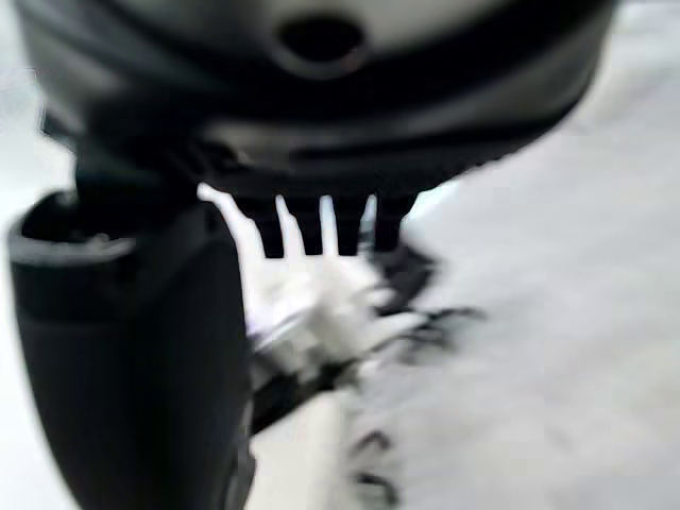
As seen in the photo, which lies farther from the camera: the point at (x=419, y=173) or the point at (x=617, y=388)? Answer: The point at (x=617, y=388)
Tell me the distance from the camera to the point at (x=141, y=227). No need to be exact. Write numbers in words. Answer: Sixty-one millimetres
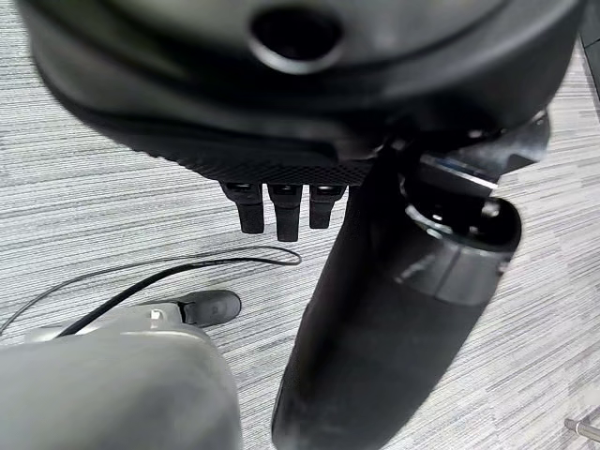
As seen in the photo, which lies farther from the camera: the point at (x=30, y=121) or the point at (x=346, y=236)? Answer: The point at (x=30, y=121)
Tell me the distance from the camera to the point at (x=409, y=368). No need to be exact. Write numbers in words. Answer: Seventy-eight millimetres
